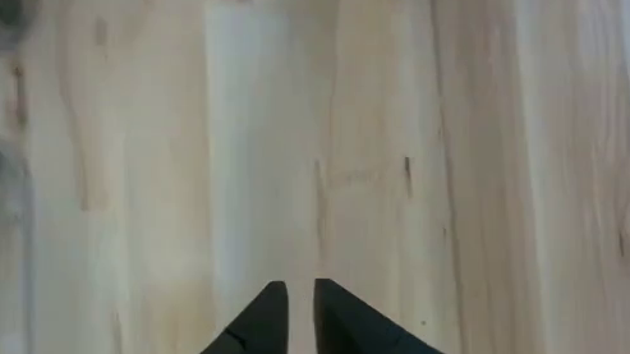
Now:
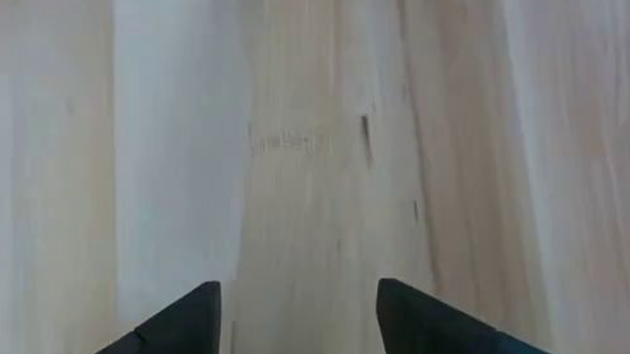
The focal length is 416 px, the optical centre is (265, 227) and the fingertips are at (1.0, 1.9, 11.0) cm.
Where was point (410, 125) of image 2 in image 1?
[443, 165]
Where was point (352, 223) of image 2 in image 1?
[395, 242]
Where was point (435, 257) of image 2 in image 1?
[458, 271]
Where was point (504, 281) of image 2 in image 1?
[509, 291]
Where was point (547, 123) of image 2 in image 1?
[550, 165]
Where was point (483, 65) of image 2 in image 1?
[502, 116]
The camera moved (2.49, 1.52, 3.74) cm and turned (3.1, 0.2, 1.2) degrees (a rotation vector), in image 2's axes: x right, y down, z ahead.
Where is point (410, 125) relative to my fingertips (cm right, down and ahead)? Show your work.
In image 1: (443, 165)
Lens distortion: small
With the camera's turn undone = (443, 165) rotated by (-3.1, -0.2, -1.2) degrees = (439, 184)
Disparity in y = 184 - 125 = 59 px
Pixels from centre = 184 - 227 = -43 px
Depth = (focal length * move down - pixels from centre * move ahead) / disparity = (416 * 1.52 - (-43) * 3.74) / 59 = (632.32 - (-160.82)) / 59 = 793.14 / 59 = 13.4 cm
Right of the camera = (x - centre x) * depth / focal length = (410 - 265) * 13.4 / 416 = 4.7 cm
Down from the camera = (y - centre y) * depth / focal length = (125 - 227) * 13.4 / 416 = -3.3 cm
Offset = (right, down, depth) - fingertips = (4.7, -3.3, 13.4) - (1.0, 1.9, 11.0) = (3.7, -5.2, 2.4) cm
Between the fingers? no
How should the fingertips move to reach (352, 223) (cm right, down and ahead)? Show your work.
In image 1: (395, 242)
Lens distortion: small
With the camera's turn undone = (395, 242) rotated by (-3.1, -0.2, -1.2) degrees = (394, 262)
Disparity in x = 394 - 352 = 42 px
Pixels from centre = 394 - 265 = 129 px
Depth = (focal length * move right - pixels from centre * move ahead) / disparity = (416 * 2.49 - 129 * 3.74) / 42 = (1035.84 - 482.46) / 42 = 553.38 / 42 = 13.2 cm
Right of the camera = (x - centre x) * depth / focal length = (352 - 265) * 13.2 / 416 = 2.8 cm
Down from the camera = (y - centre y) * depth / focal length = (223 - 227) * 13.2 / 416 = -0.1 cm
Offset = (right, down, depth) - fingertips = (2.8, -0.1, 13.2) - (1.0, 1.9, 11.0) = (1.8, -2.0, 2.2) cm
Between the fingers? no
